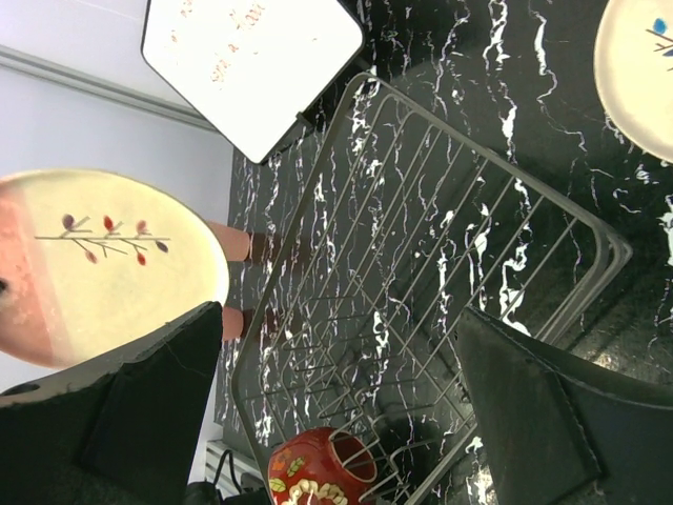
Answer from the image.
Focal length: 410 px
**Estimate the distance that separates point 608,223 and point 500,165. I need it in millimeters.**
The distance is about 108 mm.

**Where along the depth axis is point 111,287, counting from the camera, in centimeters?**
The camera is 34.2 cm from point 111,287.

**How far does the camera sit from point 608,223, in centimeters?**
About 29.0 cm.

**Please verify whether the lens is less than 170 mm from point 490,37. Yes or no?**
No.

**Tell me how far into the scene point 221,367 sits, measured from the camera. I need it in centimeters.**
I'd estimate 86.8 cm.

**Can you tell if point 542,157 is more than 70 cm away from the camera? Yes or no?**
No.

